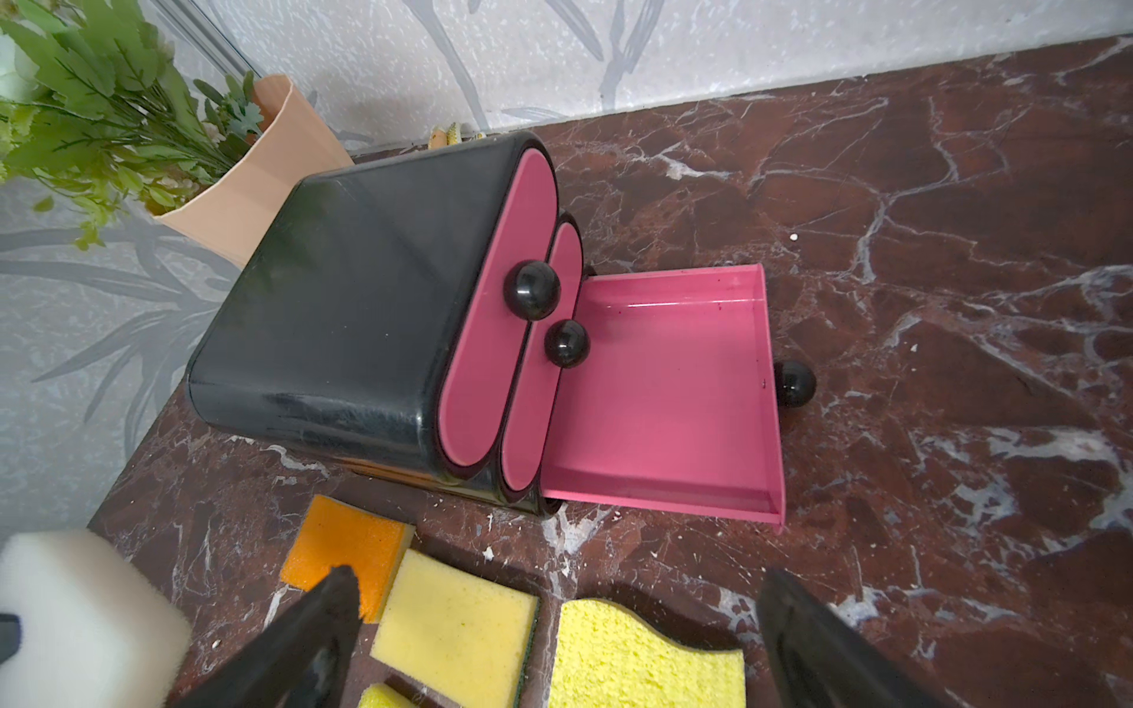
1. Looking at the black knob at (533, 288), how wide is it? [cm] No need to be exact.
3 cm
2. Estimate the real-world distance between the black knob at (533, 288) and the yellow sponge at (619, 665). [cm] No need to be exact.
21 cm
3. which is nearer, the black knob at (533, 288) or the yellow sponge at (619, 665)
The black knob
